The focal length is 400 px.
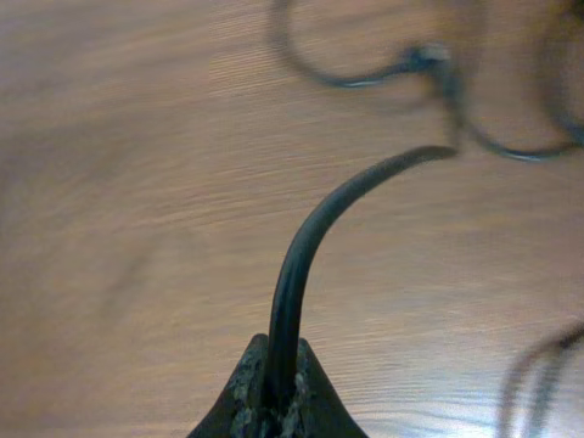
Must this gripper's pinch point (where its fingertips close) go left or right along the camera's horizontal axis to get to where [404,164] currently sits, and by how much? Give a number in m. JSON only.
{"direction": "right", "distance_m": 0.088}

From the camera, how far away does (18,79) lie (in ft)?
1.102

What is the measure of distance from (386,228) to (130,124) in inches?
8.76

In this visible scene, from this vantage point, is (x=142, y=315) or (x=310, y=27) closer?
(x=142, y=315)

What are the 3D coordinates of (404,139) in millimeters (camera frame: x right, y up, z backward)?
(87, 62, -307)

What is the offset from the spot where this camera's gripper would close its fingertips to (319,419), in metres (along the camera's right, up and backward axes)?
(0.006, 0.005, 0.036)

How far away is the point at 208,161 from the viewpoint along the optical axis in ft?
1.030

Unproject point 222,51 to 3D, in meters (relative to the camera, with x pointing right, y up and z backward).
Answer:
(-0.059, 0.140, -0.328)

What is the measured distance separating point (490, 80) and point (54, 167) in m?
0.359

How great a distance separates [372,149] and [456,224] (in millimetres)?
84

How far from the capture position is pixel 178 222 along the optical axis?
0.308 m

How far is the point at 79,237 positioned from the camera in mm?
311

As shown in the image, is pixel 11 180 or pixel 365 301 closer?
pixel 365 301

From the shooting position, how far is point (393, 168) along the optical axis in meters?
0.304

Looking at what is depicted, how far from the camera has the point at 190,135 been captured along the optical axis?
0.318 m

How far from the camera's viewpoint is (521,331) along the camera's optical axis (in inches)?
11.05

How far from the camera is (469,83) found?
311 millimetres

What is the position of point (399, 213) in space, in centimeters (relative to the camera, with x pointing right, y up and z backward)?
(8.1, 0.4, -29.9)

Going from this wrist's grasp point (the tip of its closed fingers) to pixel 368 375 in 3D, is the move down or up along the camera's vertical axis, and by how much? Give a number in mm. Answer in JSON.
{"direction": "down", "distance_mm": 77}

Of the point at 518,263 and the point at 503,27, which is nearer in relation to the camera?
the point at 518,263

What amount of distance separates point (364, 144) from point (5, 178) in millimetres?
298

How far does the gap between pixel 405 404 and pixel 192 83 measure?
0.296m

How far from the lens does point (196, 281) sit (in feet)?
0.985

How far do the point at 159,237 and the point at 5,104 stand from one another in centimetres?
18.6

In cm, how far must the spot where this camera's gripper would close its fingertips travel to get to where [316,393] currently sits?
3.1
